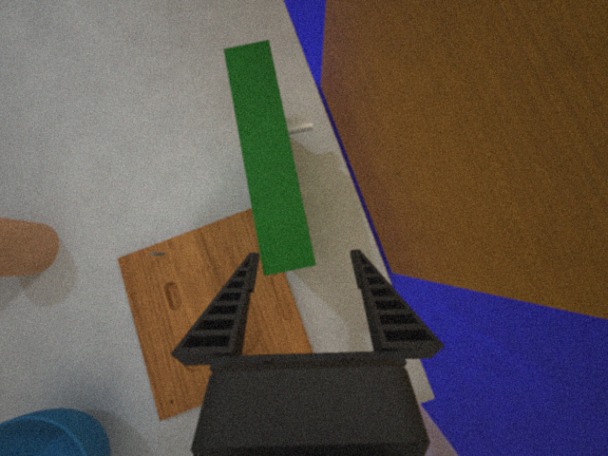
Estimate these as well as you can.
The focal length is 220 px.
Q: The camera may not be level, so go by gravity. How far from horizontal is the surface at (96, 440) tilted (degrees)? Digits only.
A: 67
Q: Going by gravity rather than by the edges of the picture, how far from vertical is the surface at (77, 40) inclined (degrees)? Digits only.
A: 90
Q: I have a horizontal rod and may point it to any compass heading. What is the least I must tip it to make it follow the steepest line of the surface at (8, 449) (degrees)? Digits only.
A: 58
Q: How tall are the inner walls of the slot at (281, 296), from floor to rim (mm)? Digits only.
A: 4
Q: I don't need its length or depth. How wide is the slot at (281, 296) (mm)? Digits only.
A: 13
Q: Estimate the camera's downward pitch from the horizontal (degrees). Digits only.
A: 83
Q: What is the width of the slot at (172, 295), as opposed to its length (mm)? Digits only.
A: 17
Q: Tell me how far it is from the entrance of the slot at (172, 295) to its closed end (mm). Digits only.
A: 7
